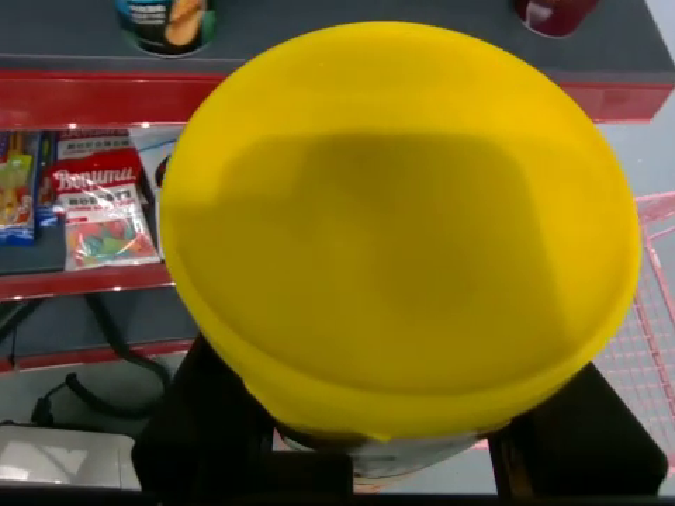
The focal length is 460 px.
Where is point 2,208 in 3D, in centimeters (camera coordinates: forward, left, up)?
(63.3, 46.0, 6.1)

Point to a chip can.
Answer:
(398, 224)

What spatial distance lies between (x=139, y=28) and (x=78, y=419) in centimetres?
98.9

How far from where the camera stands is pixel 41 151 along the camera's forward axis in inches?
26.71

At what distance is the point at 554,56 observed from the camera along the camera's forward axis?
402 millimetres

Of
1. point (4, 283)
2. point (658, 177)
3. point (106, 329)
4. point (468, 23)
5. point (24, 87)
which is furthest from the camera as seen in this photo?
point (658, 177)

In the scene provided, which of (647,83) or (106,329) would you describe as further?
(106,329)

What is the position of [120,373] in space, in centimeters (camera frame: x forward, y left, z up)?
(105.6, 49.6, -27.7)

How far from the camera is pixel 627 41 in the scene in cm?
42.9

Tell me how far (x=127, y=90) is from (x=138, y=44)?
3.1cm

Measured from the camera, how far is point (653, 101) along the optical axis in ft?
1.47

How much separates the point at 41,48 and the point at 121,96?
5.5 cm

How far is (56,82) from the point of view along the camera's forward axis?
304mm

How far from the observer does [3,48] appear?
0.30 meters

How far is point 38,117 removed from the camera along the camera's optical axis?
318 mm

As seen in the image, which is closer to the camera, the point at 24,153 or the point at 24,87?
the point at 24,87

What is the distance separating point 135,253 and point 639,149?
5.729 feet

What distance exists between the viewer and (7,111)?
0.31 meters
